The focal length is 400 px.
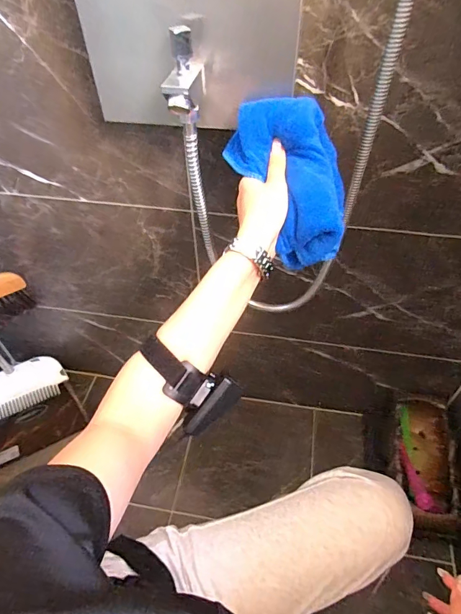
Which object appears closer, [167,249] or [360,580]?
[360,580]

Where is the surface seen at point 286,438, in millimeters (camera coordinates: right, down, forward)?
(137, 324, 972)

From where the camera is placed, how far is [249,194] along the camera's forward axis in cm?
40.1

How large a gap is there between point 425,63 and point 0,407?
1.05m

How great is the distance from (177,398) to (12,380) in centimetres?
80.5

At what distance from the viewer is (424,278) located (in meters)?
0.67

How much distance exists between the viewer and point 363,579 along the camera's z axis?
46.7 centimetres

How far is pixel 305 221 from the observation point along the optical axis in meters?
0.38

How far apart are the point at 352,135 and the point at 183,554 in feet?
1.84

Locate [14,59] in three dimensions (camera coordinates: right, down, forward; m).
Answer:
(-0.275, -0.316, 0.510)

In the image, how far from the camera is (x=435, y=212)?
568mm

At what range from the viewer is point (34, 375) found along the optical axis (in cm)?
101.0

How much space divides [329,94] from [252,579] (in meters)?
0.57

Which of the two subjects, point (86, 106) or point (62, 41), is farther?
point (86, 106)

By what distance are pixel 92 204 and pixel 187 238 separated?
0.574 ft

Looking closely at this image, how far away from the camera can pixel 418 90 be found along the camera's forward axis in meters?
0.46

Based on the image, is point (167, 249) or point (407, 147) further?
point (167, 249)

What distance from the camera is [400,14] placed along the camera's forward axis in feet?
1.13

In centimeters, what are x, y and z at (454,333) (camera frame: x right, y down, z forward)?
(41.9, 4.9, 73.7)

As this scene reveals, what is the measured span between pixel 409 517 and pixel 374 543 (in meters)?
0.06

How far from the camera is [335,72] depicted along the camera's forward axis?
458 millimetres

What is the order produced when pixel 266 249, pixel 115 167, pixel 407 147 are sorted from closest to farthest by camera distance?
pixel 266 249, pixel 407 147, pixel 115 167

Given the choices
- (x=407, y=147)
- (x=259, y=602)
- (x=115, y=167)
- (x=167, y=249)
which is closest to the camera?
(x=259, y=602)
